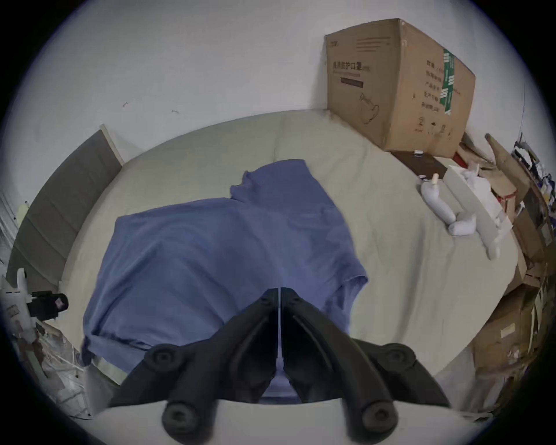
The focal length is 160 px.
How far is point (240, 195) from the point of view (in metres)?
0.35

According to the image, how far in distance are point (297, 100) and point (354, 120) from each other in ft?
1.34

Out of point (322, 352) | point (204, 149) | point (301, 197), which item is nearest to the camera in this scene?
point (322, 352)

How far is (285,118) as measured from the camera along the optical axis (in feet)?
2.35

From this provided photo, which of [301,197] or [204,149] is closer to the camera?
[301,197]

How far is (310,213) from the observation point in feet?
0.98

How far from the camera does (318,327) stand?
6.4 centimetres

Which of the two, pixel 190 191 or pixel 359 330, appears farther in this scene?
pixel 190 191

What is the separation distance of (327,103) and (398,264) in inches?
39.51

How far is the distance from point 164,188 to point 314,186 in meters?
0.46

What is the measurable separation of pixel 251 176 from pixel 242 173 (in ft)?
0.17

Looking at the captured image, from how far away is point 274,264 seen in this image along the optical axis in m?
0.24

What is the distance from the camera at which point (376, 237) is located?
0.861ft

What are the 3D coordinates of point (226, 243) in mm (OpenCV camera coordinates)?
(-88, 34, 267)

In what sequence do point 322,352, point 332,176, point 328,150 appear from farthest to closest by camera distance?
point 328,150
point 332,176
point 322,352

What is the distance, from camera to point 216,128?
761 mm

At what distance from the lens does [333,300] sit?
203 mm

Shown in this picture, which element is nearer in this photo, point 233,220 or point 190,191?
point 233,220

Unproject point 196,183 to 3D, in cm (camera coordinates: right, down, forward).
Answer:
(-23.5, -11.3, 42.8)

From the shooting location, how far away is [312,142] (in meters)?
0.51

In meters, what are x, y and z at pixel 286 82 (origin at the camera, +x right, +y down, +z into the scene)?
(0.047, -0.795, 0.709)

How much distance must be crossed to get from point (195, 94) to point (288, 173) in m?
0.84

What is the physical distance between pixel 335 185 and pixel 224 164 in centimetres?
33.0
